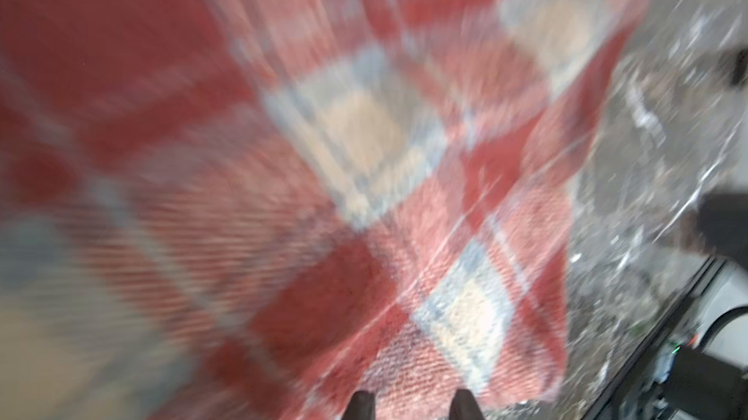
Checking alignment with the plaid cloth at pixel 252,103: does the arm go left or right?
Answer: left
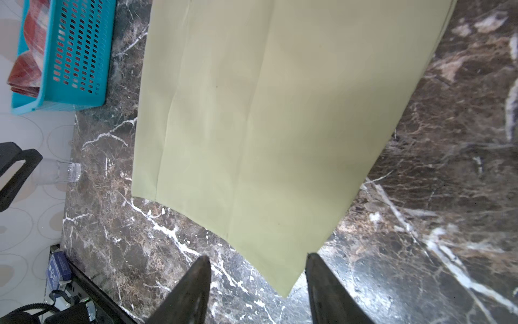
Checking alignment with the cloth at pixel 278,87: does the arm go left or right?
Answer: right
